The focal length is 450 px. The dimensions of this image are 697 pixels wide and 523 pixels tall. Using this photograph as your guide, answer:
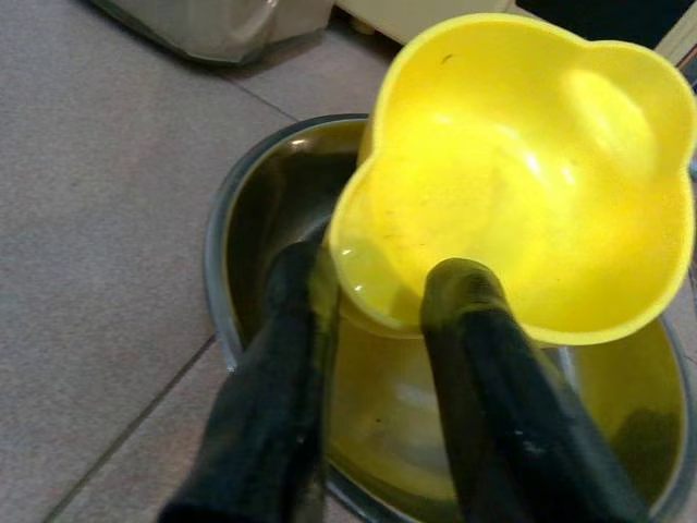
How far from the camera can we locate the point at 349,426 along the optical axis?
0.132m

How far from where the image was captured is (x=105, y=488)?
107mm

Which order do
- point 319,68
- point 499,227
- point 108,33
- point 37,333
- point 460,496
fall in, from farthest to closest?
point 319,68 → point 108,33 → point 499,227 → point 37,333 → point 460,496

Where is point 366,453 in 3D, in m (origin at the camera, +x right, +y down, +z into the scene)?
(0.005, 0.057, 0.130)

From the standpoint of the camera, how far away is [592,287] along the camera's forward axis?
13.7 centimetres

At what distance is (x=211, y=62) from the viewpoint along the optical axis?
210 millimetres

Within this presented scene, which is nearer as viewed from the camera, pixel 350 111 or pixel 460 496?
pixel 460 496

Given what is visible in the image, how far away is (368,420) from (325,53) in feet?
0.749

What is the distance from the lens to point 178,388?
126 millimetres

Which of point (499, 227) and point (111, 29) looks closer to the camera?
point (499, 227)

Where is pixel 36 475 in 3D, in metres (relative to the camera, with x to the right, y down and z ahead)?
(-0.075, 0.052, 0.105)

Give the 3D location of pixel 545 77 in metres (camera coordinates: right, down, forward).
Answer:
(0.066, -0.062, 0.148)

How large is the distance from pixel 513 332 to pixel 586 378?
0.113 meters

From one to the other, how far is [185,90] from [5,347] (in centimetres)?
14.2

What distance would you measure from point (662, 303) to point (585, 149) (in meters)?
0.059

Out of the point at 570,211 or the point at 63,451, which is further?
the point at 570,211

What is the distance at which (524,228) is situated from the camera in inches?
5.88

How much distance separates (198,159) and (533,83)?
0.134 meters

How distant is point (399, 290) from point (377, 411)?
1.77 inches

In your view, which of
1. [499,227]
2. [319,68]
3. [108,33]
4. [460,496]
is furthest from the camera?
[319,68]

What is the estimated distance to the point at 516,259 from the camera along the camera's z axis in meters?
0.145

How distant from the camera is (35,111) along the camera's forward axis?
17.5 centimetres

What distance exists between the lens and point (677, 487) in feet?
0.404
